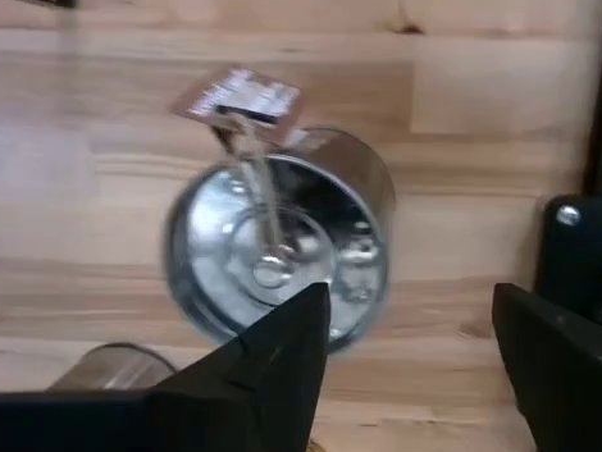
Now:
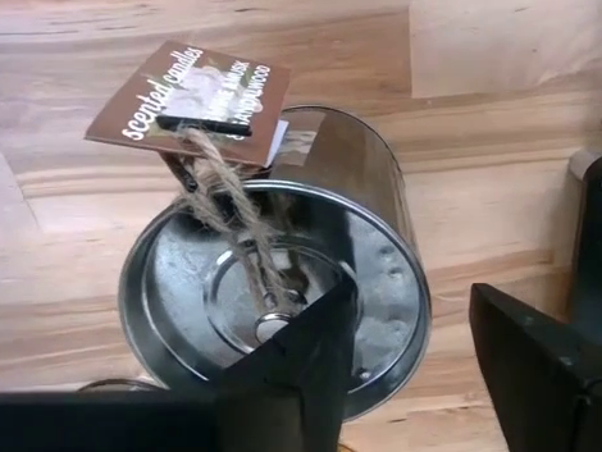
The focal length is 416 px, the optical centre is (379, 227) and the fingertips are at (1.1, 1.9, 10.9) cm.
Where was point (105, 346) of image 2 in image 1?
[124, 310]
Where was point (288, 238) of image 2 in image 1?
[291, 206]
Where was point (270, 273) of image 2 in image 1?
[274, 230]
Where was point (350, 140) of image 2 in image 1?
[355, 151]
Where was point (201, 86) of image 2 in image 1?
[248, 93]
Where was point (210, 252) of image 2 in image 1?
[233, 208]
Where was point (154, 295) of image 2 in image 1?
[185, 237]
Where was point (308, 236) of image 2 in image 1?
[305, 208]
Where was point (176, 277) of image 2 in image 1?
[205, 224]
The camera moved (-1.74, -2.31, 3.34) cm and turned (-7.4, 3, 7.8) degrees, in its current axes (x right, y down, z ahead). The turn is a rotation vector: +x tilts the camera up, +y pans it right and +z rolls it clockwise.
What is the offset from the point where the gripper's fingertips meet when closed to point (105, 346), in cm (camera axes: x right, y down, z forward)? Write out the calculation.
In image 1: (124, 310)
Lens distortion: small
With the camera's turn undone = (124, 310) rotated by (7.4, -3, -7.8) degrees = (110, 293)
Shift in y = 293 - 346 = -53 px
Pixels from centre = 293 - 227 = 66 px
Depth = (focal length × move down - pixels from centre × move ahead) / shift = (416 × (-2.31) - 66 × 3.34) / (-53) = (-960.96 - 220.44) / (-53) = -1181.4 / (-53) = 22.3 cm
Right of the camera ≈ -14.9 cm
Down from the camera ≈ 6.5 cm
From the fingertips = (right, down, depth) - fingertips = (-14.9, 6.5, 22.3) - (1.1, 1.9, 10.9) = (-16.0, 4.6, 11.4) cm
Would the fingertips close on that exact spot? no
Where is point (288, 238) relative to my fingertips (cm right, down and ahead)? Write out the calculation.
In image 1: (291, 206)
Lens distortion: small
With the camera's turn undone = (291, 206) rotated by (7.4, -3, -7.8) degrees = (261, 165)
Shift in y = 165 - 238 = -73 px
Pixels from centre = 165 - 227 = -62 px
Depth = (focal length × move down - pixels from centre × move ahead) / shift = (416 × (-2.31) - (-62) × 3.34) / (-73) = (-960.96 - (-207.08)) / (-73) = -753.88 / (-73) = 10.3 cm
Right of the camera = (x - centre x) × depth / focal length = (288 - 379) × 10.3 / 416 = -2.3 cm
Down from the camera = (y - centre y) × depth / focal length = (238 - 227) × 10.3 / 416 = 0.3 cm
From the fingertips = (right, down, depth) - fingertips = (-2.3, 0.3, 10.3) - (1.1, 1.9, 10.9) = (-3.4, -1.6, -0.6) cm
Would the fingertips close on that exact spot? maybe
